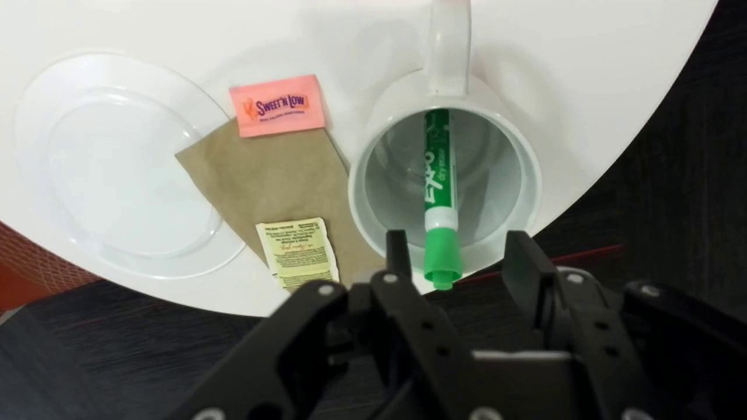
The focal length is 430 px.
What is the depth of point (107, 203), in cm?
33.8
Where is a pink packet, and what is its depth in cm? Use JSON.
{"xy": [277, 105], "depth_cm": 29.2}
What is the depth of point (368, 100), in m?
0.290
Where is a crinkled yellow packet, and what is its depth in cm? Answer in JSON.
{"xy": [297, 251], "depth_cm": 34.6}
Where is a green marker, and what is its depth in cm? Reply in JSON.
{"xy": [441, 198], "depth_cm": 21.9}
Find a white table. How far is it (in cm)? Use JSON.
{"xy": [175, 30], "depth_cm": 27.5}
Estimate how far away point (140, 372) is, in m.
1.509
